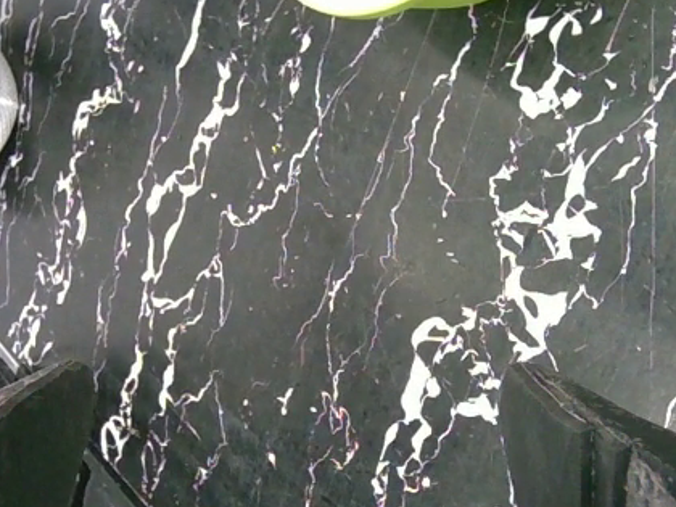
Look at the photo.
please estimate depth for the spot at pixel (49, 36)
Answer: 52.4 centimetres
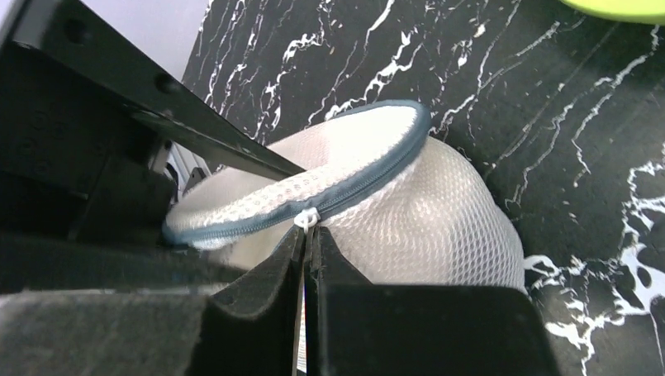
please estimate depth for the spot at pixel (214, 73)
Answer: 52.1 centimetres
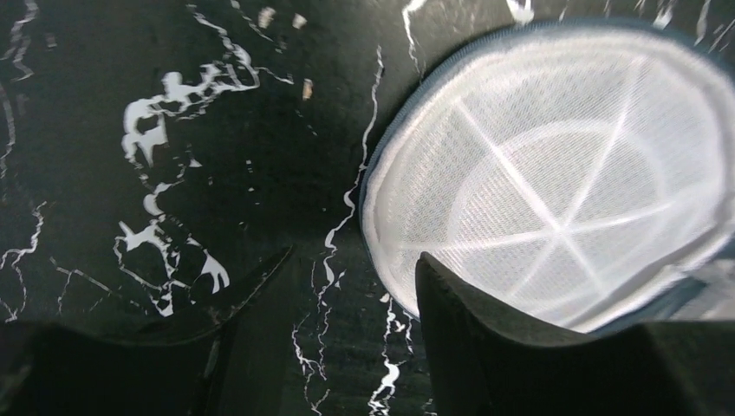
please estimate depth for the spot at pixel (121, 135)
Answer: 14.8 centimetres
